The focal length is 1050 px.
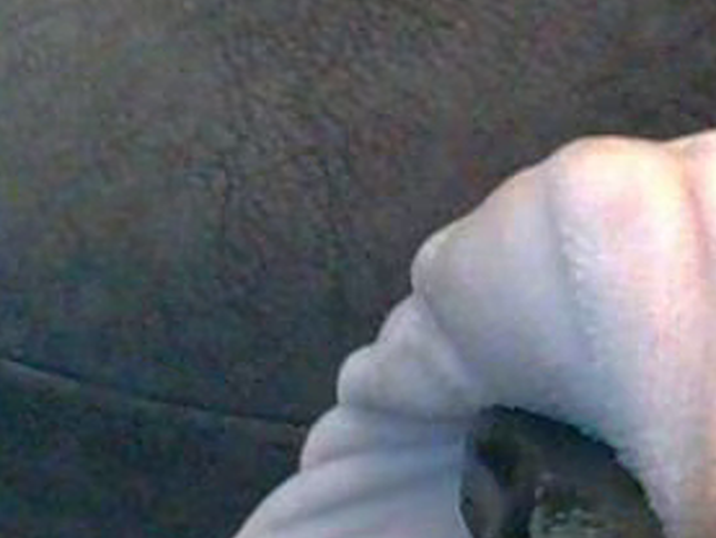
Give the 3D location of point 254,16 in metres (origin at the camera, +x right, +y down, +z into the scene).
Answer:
(-0.019, -0.048, 0.213)

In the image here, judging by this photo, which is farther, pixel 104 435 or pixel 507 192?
pixel 104 435

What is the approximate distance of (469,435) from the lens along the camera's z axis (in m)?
0.094

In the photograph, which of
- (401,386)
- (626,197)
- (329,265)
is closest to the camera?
(626,197)

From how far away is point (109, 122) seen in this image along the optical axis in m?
0.210

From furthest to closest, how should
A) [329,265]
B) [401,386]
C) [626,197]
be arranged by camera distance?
[329,265]
[401,386]
[626,197]

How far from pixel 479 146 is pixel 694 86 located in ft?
0.118

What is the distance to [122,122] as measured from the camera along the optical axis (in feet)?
0.686

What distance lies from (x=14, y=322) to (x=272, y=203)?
0.056 meters

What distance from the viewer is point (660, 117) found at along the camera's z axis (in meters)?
0.164

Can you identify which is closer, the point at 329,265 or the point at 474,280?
the point at 474,280

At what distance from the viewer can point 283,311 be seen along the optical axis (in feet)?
0.594

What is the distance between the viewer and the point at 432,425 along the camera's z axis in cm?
10.9

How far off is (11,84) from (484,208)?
15.7 cm

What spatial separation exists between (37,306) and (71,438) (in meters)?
0.025

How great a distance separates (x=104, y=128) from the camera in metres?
0.210

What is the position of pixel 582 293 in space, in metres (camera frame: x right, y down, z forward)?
(0.018, 0.002, 0.081)

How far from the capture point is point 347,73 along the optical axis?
19.3cm

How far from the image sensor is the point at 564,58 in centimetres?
17.6

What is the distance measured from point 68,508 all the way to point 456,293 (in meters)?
0.133

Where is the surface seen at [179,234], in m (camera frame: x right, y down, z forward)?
(-0.031, -0.006, 0.193)

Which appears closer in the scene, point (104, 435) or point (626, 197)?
point (626, 197)

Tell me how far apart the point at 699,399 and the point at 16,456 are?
161 mm
